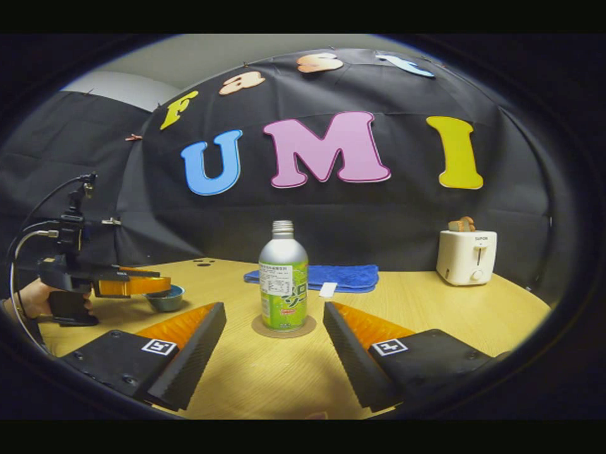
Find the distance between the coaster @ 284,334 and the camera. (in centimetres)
Somewhere near 24.4 centimetres.
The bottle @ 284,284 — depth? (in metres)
I'd estimate 0.244 metres.
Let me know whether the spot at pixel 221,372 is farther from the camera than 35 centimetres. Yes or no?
No.
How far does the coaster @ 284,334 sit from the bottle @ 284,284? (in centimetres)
My estimate is 8.9 centimetres.
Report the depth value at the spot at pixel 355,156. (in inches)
22.0 inches.
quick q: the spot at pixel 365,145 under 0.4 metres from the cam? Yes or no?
No.
